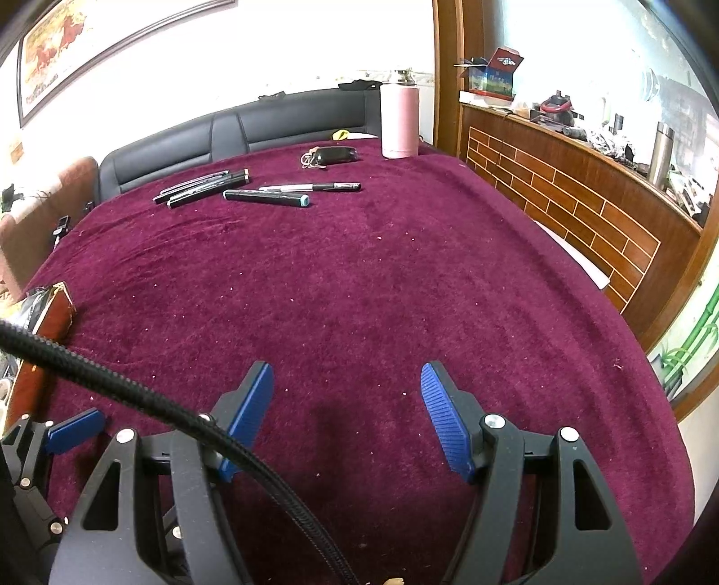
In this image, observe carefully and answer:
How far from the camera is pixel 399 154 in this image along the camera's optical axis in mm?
441

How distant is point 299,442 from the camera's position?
13.3 centimetres

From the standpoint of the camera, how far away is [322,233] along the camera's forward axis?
10.94 inches

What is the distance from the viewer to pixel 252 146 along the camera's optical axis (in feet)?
3.92

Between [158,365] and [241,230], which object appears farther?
[241,230]

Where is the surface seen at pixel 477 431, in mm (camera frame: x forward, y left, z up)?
(70, -40, -41)

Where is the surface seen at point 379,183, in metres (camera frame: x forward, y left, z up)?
(0.369, -0.048, 0.159)

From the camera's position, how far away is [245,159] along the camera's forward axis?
1.711ft

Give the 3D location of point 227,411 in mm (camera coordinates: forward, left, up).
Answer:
(78, 38, -37)

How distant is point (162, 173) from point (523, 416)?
163.8 cm

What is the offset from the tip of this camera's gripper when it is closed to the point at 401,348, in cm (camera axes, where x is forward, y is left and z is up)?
(4.5, -3.5, 0.3)

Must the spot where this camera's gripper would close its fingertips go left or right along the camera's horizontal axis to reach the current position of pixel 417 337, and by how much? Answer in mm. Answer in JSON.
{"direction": "right", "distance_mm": 47}

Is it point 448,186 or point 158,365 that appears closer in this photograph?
point 158,365

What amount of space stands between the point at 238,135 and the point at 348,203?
1.20m

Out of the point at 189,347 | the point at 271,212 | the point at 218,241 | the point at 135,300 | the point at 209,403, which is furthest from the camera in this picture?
the point at 271,212

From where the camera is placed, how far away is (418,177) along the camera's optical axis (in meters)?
0.39

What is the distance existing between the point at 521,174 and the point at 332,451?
3.331 ft

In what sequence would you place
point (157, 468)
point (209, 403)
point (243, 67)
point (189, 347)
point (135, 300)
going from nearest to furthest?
point (157, 468) < point (209, 403) < point (189, 347) < point (135, 300) < point (243, 67)

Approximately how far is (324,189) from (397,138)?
0.621 feet

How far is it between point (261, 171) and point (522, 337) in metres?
0.47

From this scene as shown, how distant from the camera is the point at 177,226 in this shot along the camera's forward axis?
1.081ft

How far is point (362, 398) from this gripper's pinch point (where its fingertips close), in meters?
0.03

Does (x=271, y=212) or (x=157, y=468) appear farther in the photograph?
(x=271, y=212)

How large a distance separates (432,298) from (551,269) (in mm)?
135

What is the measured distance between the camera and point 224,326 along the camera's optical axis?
0.640 ft

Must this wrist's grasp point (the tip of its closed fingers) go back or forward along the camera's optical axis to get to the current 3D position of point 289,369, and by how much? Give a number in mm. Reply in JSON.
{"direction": "forward", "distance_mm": 38}

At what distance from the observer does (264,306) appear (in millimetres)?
207
